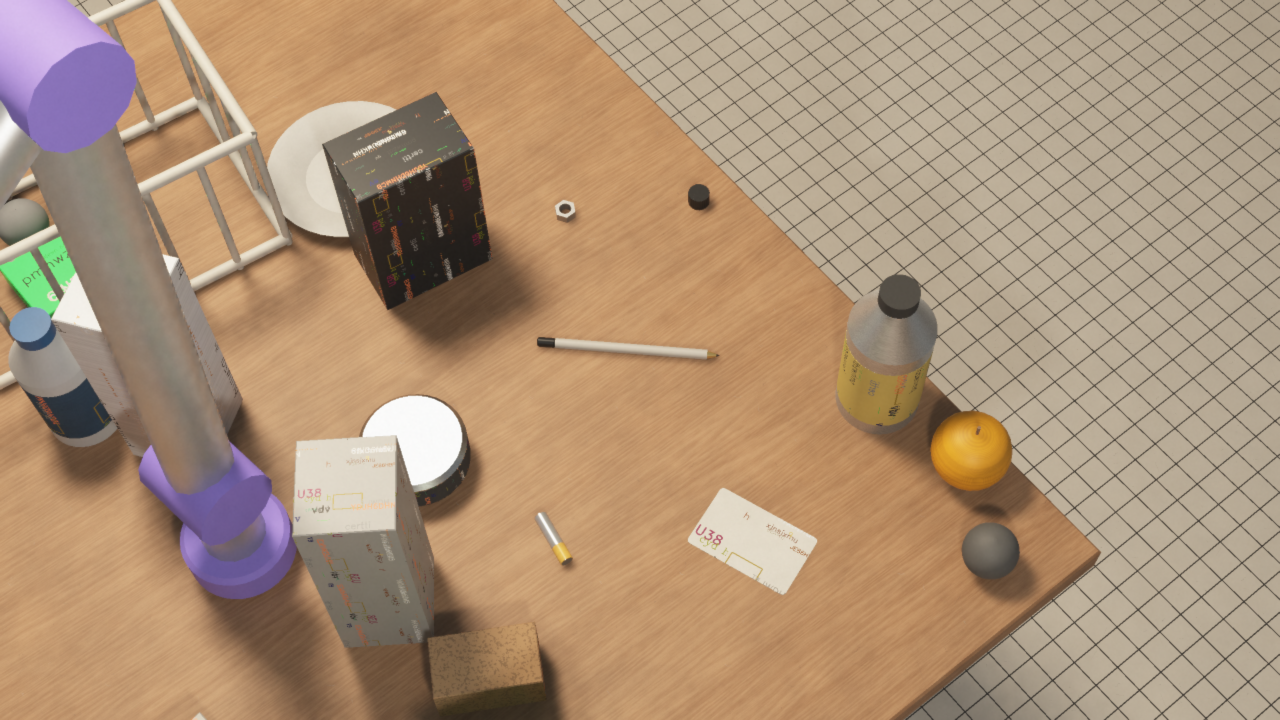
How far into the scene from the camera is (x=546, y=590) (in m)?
1.310

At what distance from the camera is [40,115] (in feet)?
2.702

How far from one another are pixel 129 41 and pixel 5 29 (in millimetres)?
788

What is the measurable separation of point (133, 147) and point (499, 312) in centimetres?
37.2

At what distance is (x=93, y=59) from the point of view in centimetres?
82.8

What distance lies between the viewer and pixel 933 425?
137.4 cm

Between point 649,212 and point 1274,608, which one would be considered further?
point 1274,608

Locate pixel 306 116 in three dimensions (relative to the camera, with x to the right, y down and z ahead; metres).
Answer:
(-0.292, -0.213, 1.515)

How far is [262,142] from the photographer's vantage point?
1522 mm

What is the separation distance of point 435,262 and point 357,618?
0.320 metres

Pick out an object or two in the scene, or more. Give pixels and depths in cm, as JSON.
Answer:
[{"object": "box", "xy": [410, 199], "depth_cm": 132.9}, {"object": "bottle", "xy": [886, 357], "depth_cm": 127.1}]

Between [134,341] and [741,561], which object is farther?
[741,561]

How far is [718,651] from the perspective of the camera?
128.4 centimetres

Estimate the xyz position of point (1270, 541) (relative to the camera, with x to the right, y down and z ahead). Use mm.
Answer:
(750, 216, 2057)

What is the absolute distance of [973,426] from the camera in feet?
4.298

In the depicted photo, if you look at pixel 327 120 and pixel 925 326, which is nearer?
pixel 925 326

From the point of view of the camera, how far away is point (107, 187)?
909 mm

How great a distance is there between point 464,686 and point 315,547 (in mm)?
174
